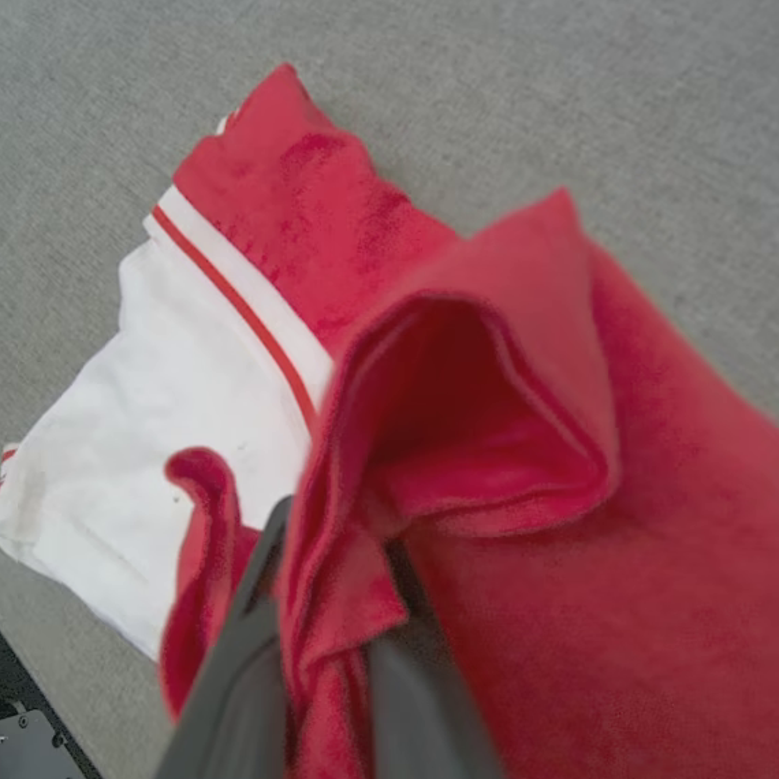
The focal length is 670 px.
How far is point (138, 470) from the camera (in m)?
0.21
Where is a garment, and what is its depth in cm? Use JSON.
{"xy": [284, 234], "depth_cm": 19.9}
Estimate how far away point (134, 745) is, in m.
0.21
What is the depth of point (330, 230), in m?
0.20
